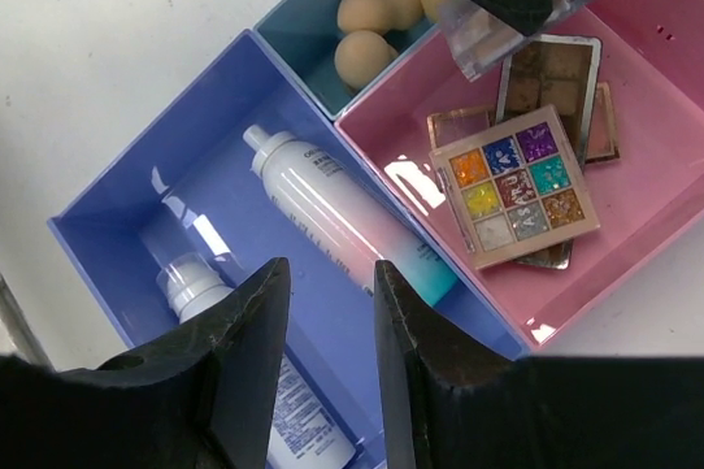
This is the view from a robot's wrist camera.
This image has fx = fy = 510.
Prompt: Does the TCP fall short of the multicolour palette at [512, 178] after 5 inches along its heading?
A) No
B) Yes
Response: A

Prompt: Operator question: is the multicolour palette at [512, 178] on the right of the gripper?
A) No
B) Yes
Response: B

